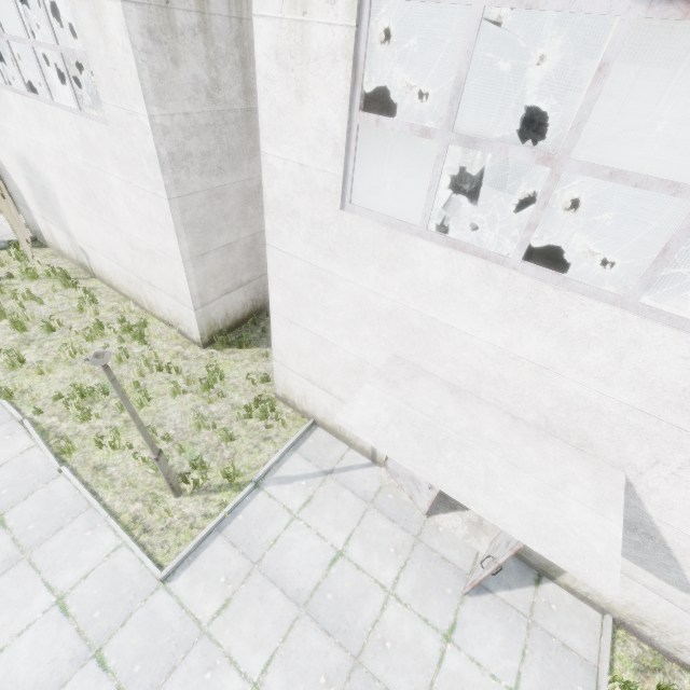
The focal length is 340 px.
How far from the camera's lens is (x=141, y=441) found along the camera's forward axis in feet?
22.3

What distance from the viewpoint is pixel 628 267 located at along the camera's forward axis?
51.2ft

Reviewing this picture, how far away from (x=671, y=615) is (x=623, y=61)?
17.9 metres

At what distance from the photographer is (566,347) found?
12.4 ft

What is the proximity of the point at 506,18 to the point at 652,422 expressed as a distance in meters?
11.1

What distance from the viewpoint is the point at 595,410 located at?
395cm

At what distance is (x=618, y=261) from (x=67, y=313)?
19.4 meters

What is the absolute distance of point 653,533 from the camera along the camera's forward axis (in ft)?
14.2

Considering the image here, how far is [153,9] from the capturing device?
17.1ft

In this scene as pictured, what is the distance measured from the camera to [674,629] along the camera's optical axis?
4.92 metres

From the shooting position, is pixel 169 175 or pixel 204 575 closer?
pixel 204 575

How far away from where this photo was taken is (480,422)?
14.7 feet

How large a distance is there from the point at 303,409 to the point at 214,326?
352 cm

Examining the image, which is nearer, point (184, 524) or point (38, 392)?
point (184, 524)

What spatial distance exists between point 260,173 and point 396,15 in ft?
13.4

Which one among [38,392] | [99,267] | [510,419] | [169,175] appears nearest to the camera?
[510,419]

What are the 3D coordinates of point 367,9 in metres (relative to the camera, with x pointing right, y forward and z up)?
(0.21, 3.30, 3.21)

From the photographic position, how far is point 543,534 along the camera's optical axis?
11.5 ft

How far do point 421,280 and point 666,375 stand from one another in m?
2.65

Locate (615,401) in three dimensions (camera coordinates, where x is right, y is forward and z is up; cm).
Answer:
(296, 378, -62)

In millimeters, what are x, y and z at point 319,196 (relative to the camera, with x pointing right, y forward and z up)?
(-340, 4629, 1989)

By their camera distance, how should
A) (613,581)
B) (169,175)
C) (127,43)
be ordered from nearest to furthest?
(613,581) → (127,43) → (169,175)
